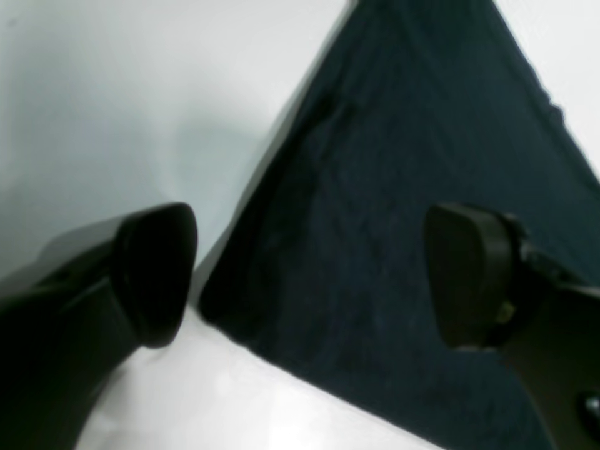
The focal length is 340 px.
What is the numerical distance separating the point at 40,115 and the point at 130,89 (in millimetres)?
28

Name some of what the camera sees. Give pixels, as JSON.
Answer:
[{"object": "T-shirt", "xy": [409, 188]}]

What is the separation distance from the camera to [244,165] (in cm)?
14.0

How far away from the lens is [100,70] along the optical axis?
0.12 meters

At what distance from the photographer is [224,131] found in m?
0.14

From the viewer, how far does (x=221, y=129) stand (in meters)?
0.14

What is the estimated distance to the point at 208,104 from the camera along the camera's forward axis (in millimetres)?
135

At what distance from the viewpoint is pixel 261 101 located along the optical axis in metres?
0.15

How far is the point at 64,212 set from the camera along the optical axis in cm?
10.7

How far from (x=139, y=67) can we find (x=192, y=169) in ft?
0.13

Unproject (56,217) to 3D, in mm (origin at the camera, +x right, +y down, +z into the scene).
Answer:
(-73, -2, 105)

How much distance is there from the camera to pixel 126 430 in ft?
0.35

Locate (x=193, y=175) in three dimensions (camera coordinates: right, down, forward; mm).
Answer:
(-39, -18, 128)

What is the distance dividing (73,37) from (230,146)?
6.1 cm
